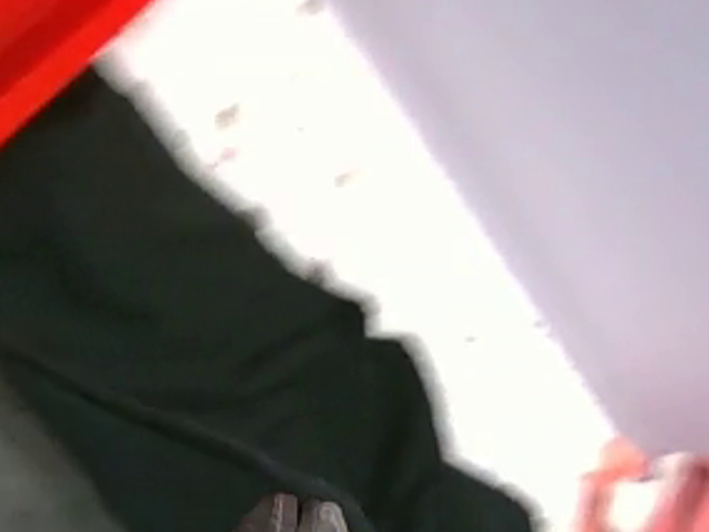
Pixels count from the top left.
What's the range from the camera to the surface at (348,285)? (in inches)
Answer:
The camera is 25 in from the surface at (348,285).
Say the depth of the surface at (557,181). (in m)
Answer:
I'd say 0.74 m.
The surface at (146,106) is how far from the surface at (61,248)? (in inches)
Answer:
I get 4 in.
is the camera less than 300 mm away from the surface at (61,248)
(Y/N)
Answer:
N
